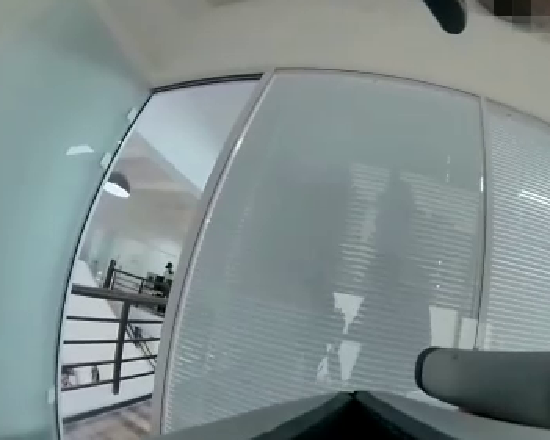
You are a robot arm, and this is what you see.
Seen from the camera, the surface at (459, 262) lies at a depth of 62 cm.
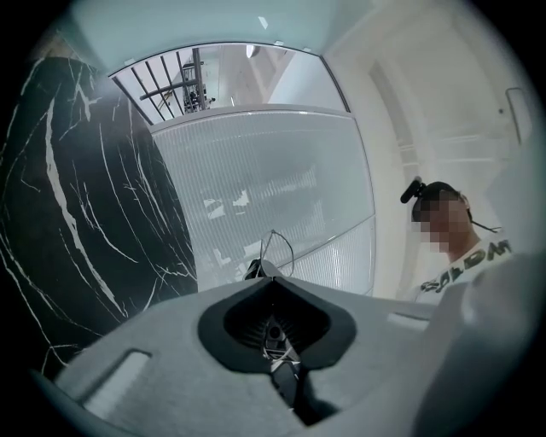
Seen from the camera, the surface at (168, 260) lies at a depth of 34 cm.
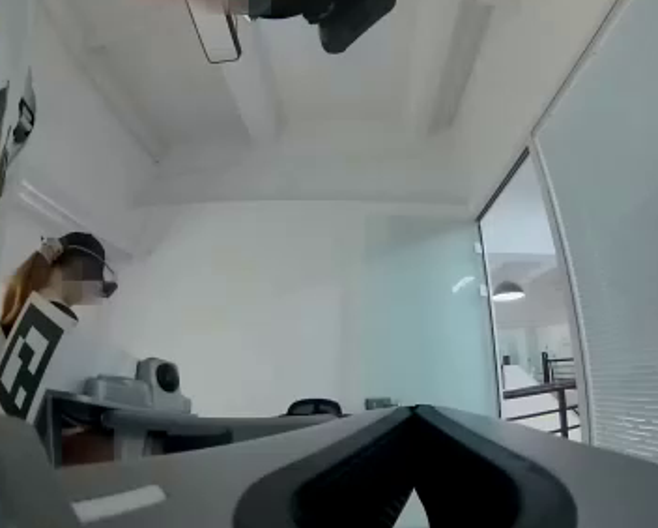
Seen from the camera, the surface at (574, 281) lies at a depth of 86 cm.
